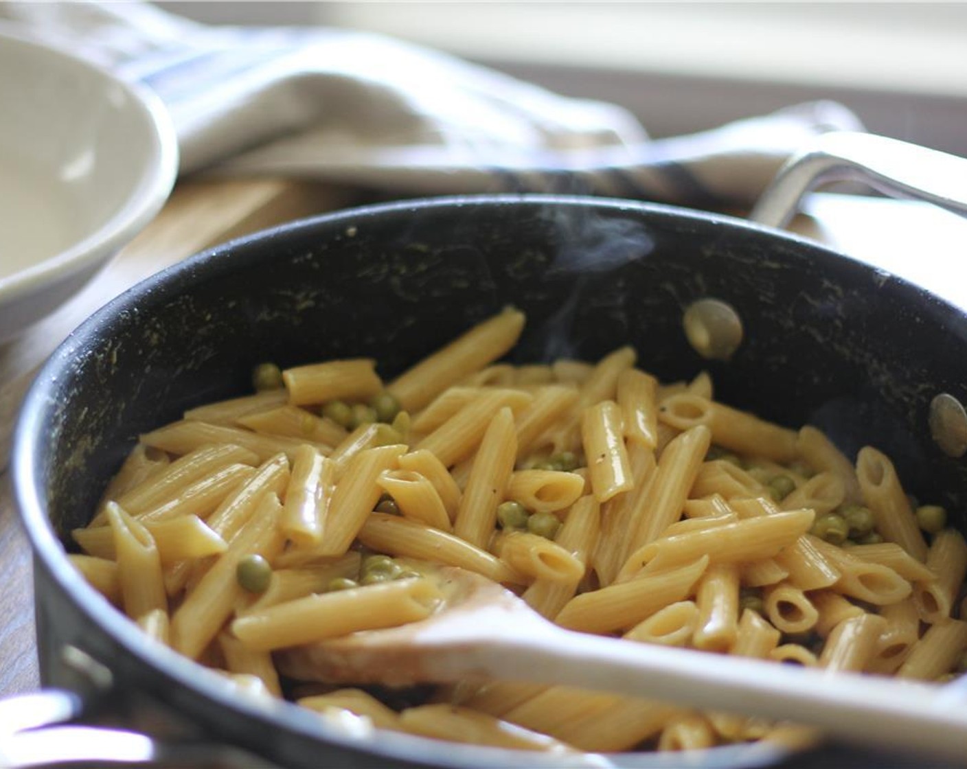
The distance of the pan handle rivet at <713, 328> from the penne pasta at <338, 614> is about 6.2 inches.
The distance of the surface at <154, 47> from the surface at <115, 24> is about 0.7 inches.
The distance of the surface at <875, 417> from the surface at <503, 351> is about 4.3 inches.
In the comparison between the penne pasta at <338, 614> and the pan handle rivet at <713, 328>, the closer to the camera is the penne pasta.
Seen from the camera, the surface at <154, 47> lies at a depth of 27.6 inches.
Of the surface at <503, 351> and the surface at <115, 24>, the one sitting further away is the surface at <115, 24>.
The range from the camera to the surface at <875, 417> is 20.4 inches.
